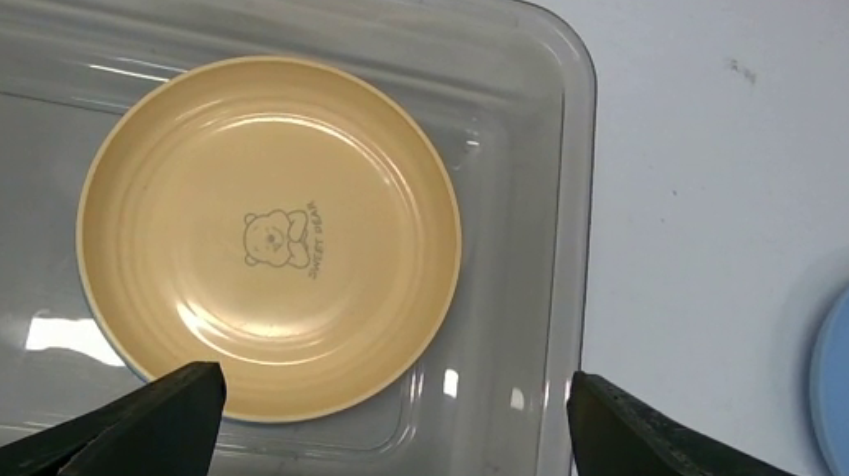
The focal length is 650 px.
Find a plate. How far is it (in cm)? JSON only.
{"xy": [270, 220], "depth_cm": 35.5}
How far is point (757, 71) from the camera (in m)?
0.465
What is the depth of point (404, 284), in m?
0.359
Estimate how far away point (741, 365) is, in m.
0.425
